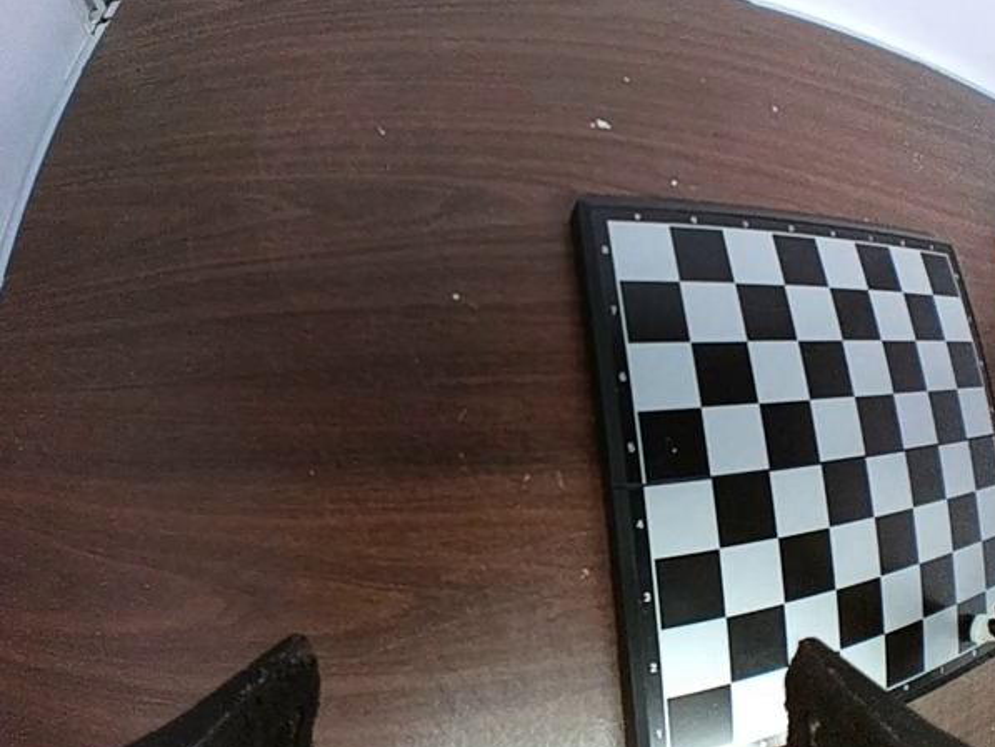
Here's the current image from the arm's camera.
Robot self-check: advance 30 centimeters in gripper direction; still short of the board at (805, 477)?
no
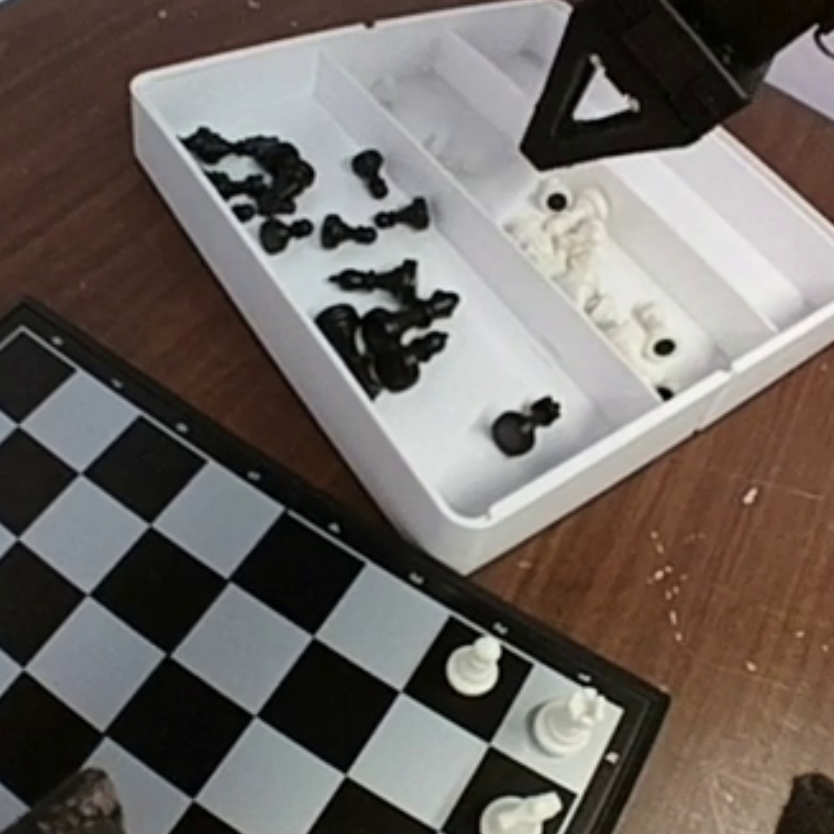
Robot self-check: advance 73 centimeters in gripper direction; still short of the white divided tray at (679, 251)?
no
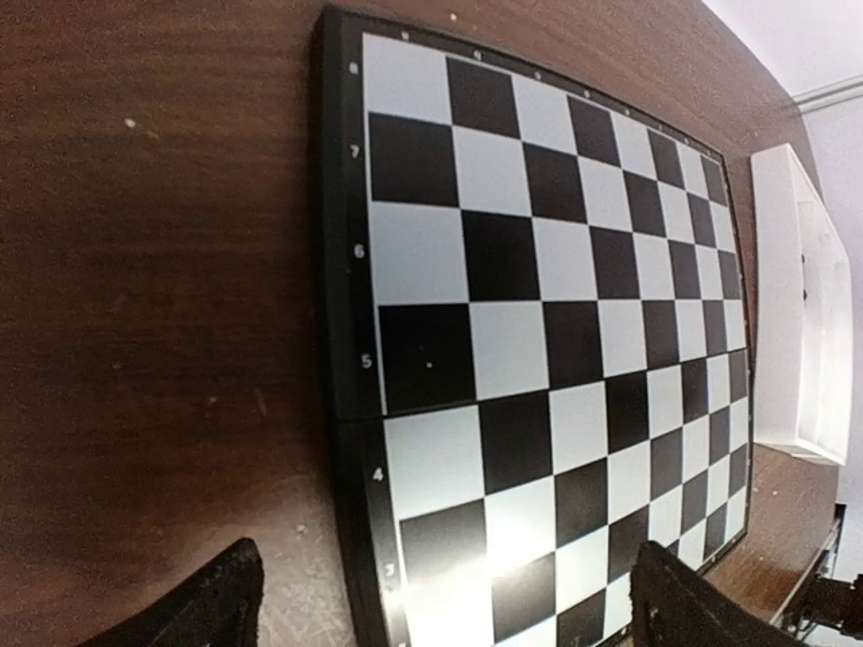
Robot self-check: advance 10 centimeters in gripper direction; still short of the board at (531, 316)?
no
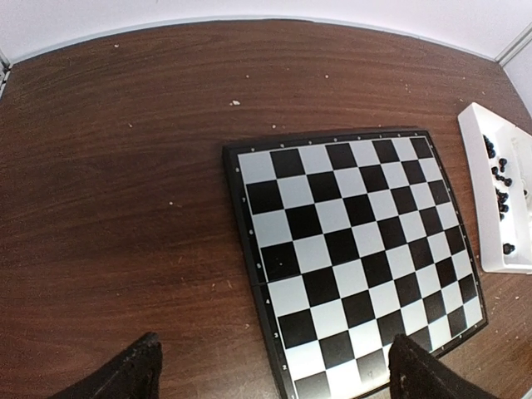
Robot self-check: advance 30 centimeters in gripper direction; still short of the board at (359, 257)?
no
